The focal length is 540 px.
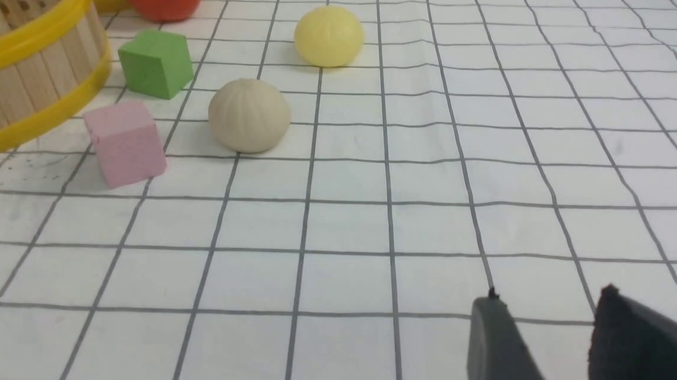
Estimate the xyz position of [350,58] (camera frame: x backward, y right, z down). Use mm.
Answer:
(-429, 10, -104)

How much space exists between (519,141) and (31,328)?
0.304 meters

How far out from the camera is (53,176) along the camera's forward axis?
333 millimetres

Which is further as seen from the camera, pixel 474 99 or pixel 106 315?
pixel 474 99

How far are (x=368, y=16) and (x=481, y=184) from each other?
246 mm

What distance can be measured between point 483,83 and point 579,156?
10.1cm

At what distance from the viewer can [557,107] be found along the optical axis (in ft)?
1.292

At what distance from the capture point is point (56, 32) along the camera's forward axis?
35.3 centimetres

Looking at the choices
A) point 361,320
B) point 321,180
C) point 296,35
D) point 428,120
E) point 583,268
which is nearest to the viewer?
point 361,320

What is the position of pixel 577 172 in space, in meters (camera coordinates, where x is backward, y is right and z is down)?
(-0.338, 0.149, -0.011)

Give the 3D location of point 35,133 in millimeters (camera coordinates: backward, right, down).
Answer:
(-362, -202, -38)

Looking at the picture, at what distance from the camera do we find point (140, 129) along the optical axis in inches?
12.21

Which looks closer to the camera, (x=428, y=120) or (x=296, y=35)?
(x=428, y=120)

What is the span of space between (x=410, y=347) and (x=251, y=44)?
0.314 metres

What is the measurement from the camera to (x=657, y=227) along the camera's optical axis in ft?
0.994

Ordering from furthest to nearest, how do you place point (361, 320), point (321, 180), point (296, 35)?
point (296, 35), point (321, 180), point (361, 320)

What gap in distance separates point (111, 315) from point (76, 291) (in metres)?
0.025

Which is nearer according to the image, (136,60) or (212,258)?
(212,258)

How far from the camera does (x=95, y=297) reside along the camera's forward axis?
265mm

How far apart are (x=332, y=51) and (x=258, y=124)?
0.117 m

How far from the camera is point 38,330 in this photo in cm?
25.0

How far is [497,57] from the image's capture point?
1.477ft

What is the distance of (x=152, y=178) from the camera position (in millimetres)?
332
